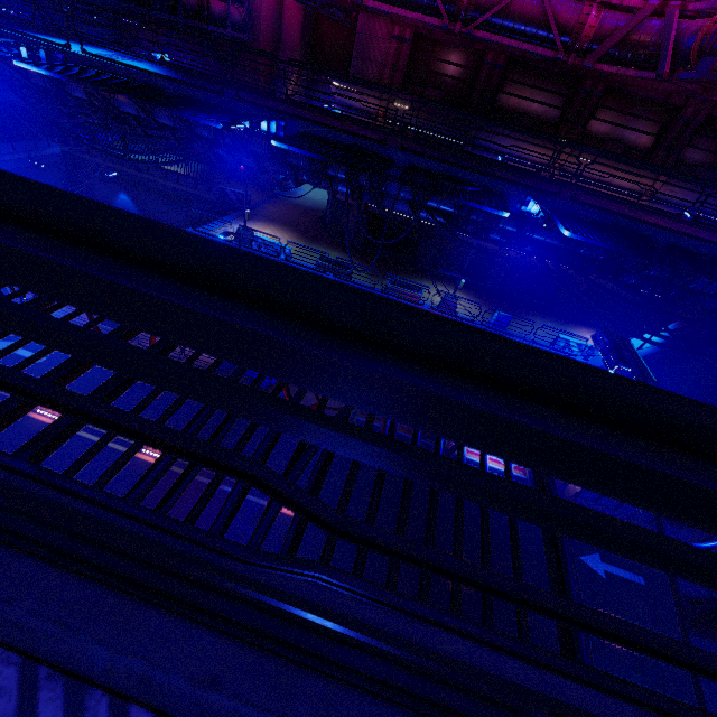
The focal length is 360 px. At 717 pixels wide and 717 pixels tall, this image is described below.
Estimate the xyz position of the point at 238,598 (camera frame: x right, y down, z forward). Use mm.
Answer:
(-395, 789, 1177)

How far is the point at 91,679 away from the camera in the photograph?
1.09m

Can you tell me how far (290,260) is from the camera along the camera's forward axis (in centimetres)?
2147

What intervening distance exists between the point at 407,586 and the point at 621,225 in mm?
14113

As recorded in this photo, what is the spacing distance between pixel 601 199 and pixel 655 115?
1064 centimetres

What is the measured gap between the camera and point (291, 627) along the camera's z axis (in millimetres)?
1119

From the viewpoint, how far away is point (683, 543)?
0.47 m

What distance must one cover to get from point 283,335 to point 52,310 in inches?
125

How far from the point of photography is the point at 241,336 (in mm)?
365

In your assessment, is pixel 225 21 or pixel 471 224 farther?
pixel 225 21

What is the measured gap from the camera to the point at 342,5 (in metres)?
17.8

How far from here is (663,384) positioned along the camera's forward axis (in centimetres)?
1789

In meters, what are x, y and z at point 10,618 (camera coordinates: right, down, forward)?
(-1.06, 0.79, 1.09)

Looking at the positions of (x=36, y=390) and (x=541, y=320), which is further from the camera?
(x=541, y=320)

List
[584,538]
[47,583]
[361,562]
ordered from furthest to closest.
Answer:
[361,562]
[47,583]
[584,538]

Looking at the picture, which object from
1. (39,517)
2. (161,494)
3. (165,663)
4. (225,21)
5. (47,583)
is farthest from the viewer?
(225,21)

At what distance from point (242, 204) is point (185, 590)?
30.4 m

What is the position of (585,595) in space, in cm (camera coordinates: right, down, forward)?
(944, 986, 1492)

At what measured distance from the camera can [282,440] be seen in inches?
686

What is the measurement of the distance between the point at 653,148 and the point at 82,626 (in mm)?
27026

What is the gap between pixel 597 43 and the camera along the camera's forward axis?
48.8 feet

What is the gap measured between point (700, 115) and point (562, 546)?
83.3ft

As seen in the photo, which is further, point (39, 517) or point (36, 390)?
point (39, 517)
